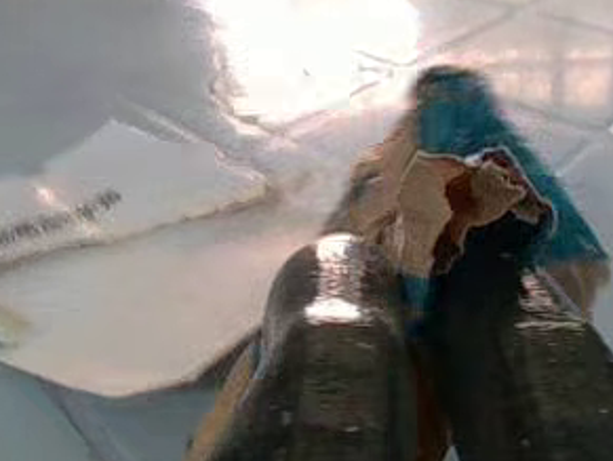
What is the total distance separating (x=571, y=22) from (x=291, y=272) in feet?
1.38

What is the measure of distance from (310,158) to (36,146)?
0.423 ft

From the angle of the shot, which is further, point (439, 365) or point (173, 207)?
point (173, 207)

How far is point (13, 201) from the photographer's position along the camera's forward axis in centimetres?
31.4

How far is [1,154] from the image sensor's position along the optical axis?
1.259 ft

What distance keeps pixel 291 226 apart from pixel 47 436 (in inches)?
3.99

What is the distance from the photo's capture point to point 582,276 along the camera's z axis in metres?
0.12

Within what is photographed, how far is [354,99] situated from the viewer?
0.40 m

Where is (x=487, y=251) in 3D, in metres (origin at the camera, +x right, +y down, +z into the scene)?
(0.019, 0.002, 0.087)

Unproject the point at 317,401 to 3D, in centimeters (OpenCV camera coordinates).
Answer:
(0.1, 1.3, 6.6)

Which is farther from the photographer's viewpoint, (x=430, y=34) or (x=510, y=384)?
(x=430, y=34)

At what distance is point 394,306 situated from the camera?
0.262ft

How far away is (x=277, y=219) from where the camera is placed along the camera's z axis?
0.29 m

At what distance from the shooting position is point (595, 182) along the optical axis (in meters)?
0.30

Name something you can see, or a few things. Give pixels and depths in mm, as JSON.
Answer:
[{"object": "crumpled brown-and-teal paper scrap", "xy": [466, 167], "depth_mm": 90}, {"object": "flat white printed slip", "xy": [53, 211], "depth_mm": 309}]

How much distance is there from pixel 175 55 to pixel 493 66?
7.02 inches

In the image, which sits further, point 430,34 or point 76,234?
point 430,34

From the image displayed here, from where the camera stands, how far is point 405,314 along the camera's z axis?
8.2cm
